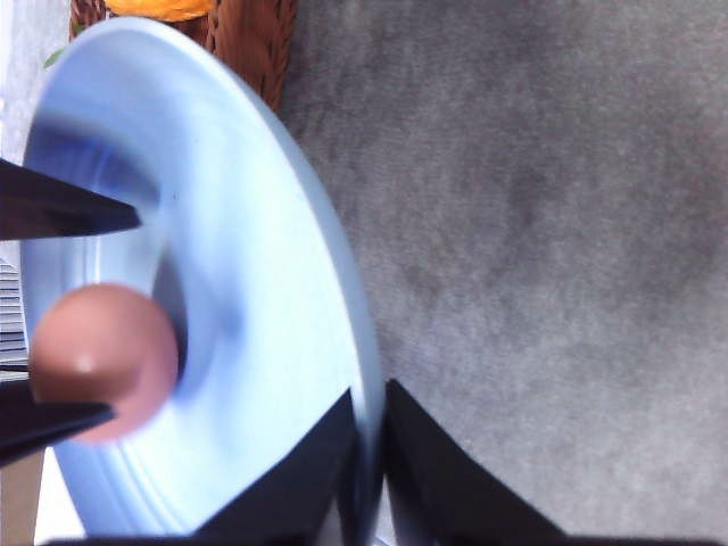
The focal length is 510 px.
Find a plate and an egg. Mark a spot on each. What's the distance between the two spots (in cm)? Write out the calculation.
Plate: pixel (145, 122), depth ≈ 17.1 cm
Egg: pixel (105, 344), depth ≈ 17.2 cm
Offset across the image ≈ 7.5 cm
Depth offset = 17.2 - 17.1 = 0.1 cm
Straight-line distance = √(offset across the image² + depth offset²) = √(7.5² + 0.1²) = 7.5 cm
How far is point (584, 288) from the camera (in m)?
0.189
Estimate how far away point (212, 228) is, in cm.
17.0
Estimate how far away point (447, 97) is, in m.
0.229
